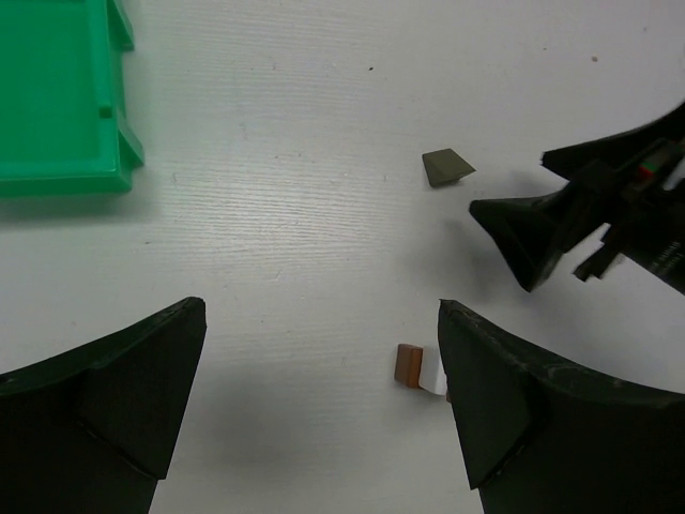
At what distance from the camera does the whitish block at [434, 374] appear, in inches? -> approximately 11.5 in
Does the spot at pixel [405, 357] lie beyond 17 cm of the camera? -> yes
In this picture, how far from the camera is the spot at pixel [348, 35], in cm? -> approximately 35.3 cm
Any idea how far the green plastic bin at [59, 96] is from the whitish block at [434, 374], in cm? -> approximately 33.5 cm
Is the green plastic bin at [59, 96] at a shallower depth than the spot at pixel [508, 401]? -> no
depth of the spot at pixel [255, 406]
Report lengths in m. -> approximately 0.316 m
